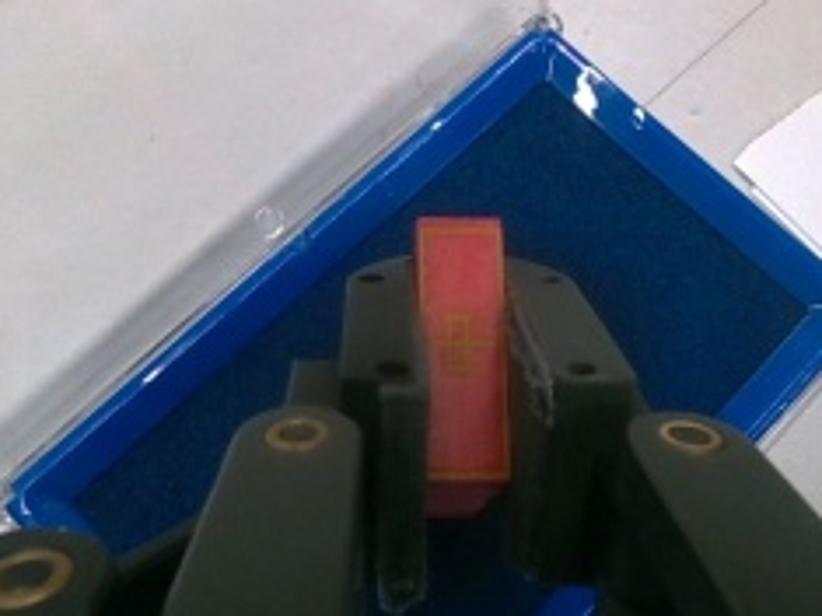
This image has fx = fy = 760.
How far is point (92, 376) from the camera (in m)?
0.14
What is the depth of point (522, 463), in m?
0.09
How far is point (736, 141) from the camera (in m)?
0.16
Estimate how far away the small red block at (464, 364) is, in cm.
10.9
